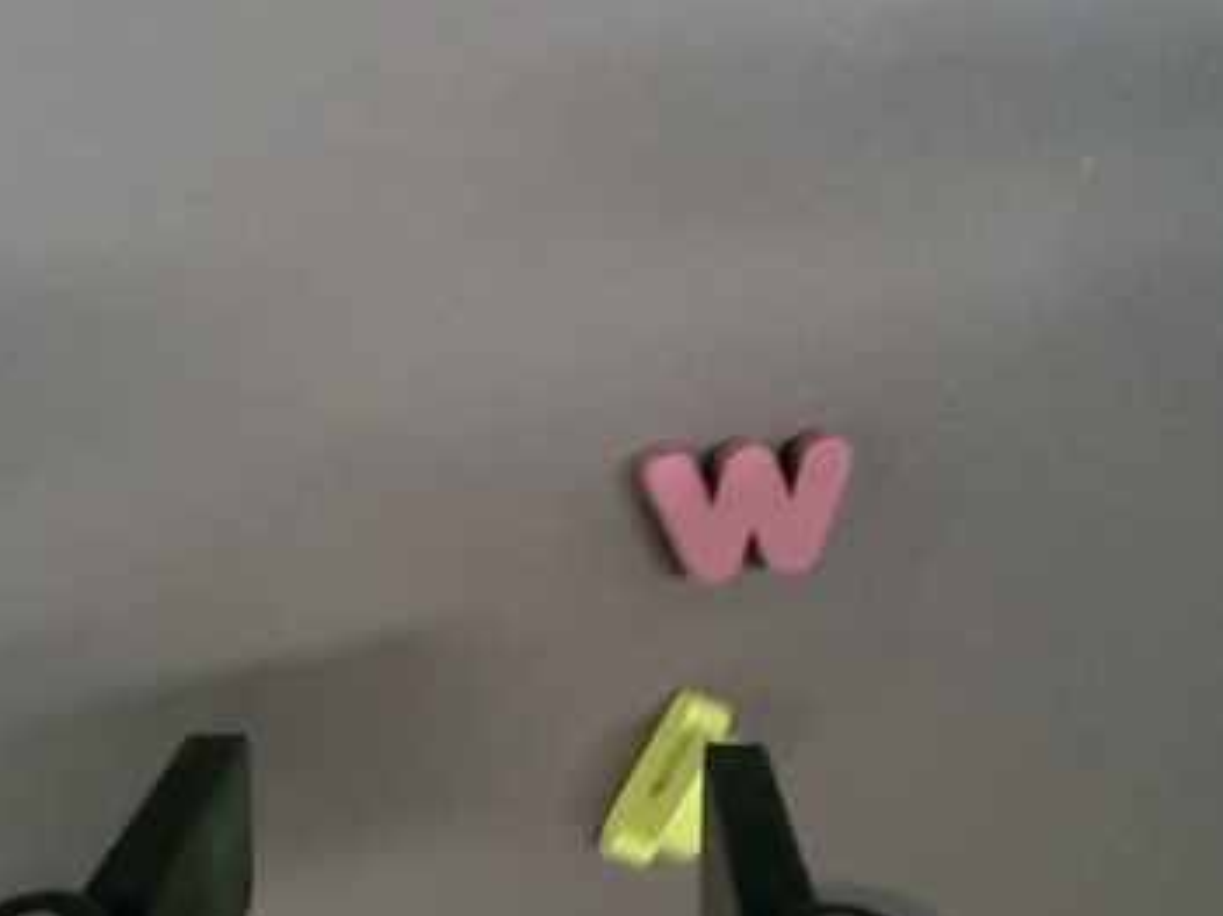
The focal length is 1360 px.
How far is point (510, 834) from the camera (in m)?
0.25
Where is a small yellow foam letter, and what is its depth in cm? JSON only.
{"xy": [670, 778], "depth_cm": 24.4}
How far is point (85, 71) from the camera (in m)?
0.21
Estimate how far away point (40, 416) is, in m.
0.22
